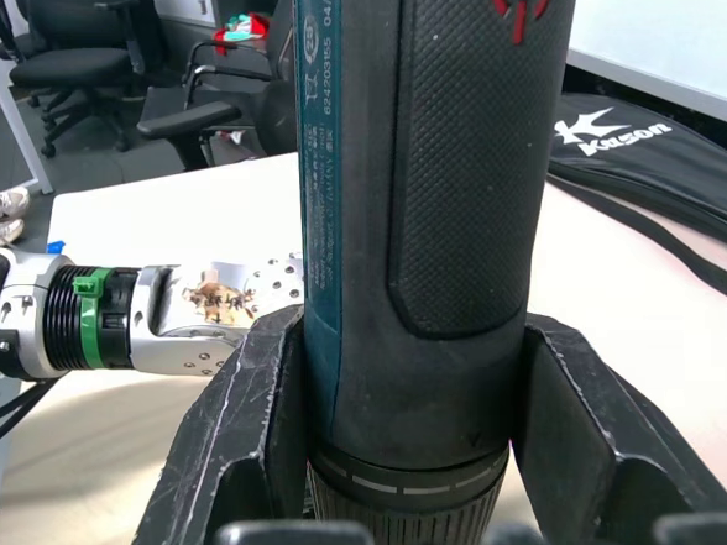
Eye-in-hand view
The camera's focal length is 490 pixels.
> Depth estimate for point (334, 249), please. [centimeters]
6.7cm
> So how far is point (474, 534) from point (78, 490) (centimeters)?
28.4cm
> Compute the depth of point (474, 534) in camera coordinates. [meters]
0.088m
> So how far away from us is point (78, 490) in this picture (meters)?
0.287m
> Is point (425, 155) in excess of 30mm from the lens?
yes
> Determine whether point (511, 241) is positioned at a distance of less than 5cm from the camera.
no
